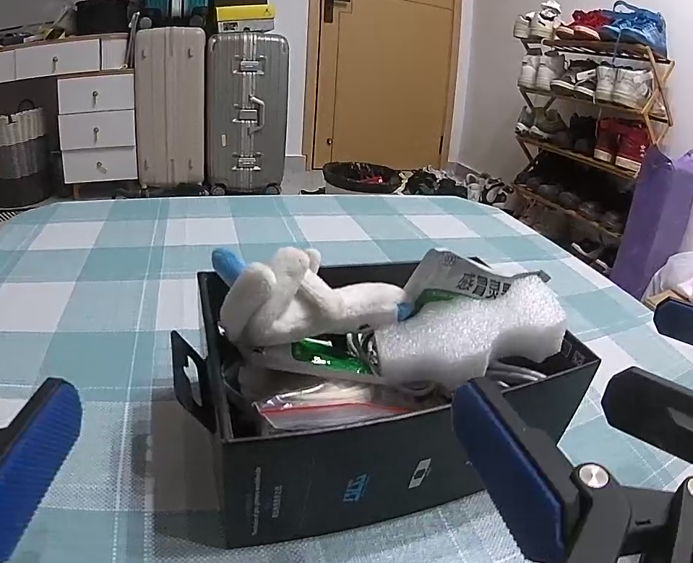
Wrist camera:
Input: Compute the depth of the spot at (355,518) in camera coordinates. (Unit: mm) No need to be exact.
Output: 175
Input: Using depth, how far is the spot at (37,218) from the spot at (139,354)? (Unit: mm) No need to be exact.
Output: 314
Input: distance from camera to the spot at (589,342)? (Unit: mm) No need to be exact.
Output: 344
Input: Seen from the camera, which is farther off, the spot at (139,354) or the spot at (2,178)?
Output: spot at (2,178)
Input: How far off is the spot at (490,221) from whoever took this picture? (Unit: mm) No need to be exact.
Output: 599
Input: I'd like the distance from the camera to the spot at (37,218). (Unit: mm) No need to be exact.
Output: 435
